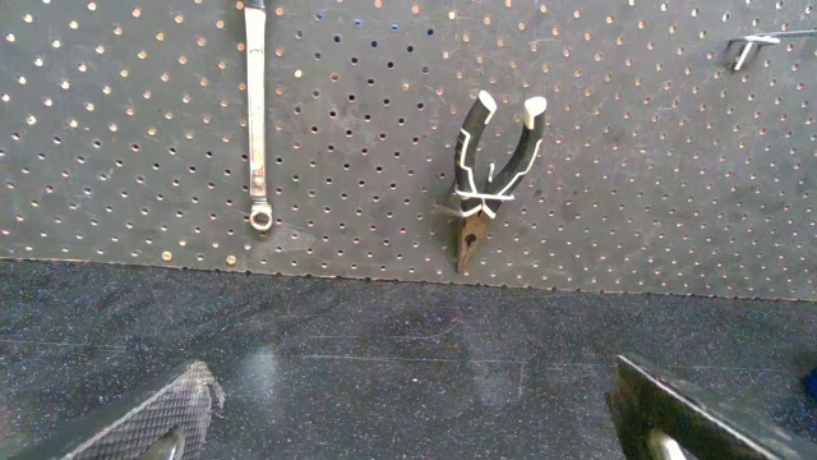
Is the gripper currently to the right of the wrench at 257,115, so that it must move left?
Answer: yes
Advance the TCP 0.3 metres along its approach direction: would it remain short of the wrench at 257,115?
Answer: no
